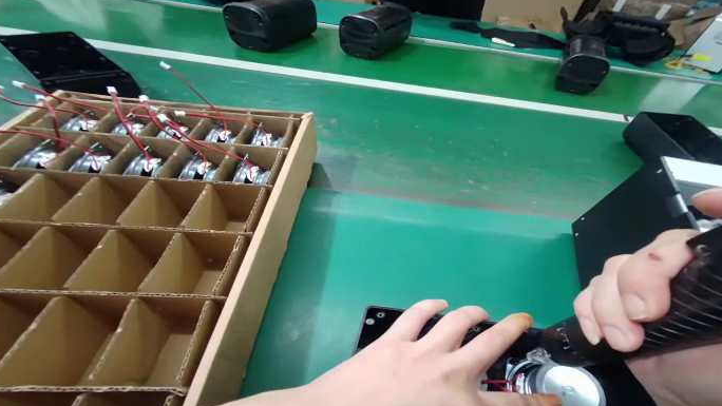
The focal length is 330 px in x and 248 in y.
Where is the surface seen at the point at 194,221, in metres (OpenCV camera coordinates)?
(-0.142, 0.024, 0.310)

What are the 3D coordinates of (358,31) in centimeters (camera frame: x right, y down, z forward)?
(0.3, -46.6, 78.0)

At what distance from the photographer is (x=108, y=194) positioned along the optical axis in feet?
1.12

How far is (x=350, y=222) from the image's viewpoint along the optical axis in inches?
14.89

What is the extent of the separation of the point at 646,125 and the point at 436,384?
0.65 m

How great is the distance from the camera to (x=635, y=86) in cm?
97.2

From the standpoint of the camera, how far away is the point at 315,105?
631 millimetres

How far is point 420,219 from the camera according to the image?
0.38 m

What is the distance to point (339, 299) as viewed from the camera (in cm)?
29.8

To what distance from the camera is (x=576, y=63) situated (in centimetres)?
72.3

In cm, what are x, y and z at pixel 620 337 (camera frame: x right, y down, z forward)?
(10.6, 7.2, 11.3)

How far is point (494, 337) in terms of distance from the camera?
179 mm

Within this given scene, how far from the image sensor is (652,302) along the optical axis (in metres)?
0.10

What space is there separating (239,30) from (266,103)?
29.5 cm
